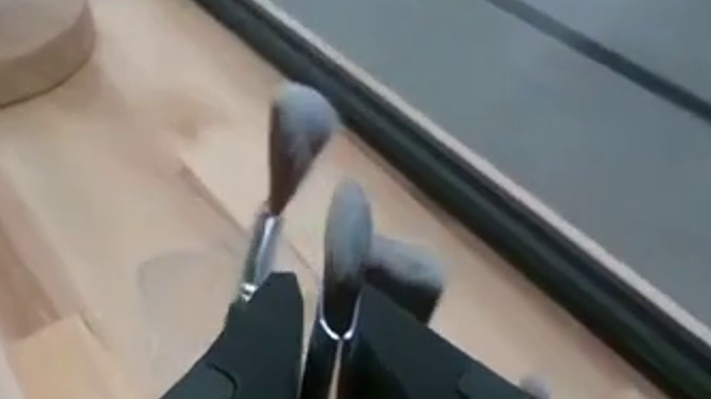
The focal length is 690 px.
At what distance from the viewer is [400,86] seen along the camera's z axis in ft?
6.078

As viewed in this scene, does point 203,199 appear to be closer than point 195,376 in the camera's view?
No

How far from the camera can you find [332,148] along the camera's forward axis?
1.341 ft

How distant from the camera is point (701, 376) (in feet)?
1.014

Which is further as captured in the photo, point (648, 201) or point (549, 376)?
point (648, 201)

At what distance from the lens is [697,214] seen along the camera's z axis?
1615mm

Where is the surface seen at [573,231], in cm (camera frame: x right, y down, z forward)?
(10.4, 1.5, 35.9)

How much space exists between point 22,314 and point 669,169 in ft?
5.407

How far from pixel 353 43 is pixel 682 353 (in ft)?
5.702

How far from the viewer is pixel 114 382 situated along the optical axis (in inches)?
11.62

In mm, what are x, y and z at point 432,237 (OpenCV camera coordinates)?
(37, 20, 369)

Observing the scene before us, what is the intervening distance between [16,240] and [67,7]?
0.178 metres

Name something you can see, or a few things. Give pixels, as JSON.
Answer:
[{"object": "thin makeup brush", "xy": [325, 333]}]

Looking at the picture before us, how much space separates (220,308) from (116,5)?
28.6cm

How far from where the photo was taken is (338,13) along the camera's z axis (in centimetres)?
208.4

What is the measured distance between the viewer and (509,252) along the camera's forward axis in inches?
14.09

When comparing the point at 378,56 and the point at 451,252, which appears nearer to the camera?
the point at 451,252

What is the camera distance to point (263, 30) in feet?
1.523
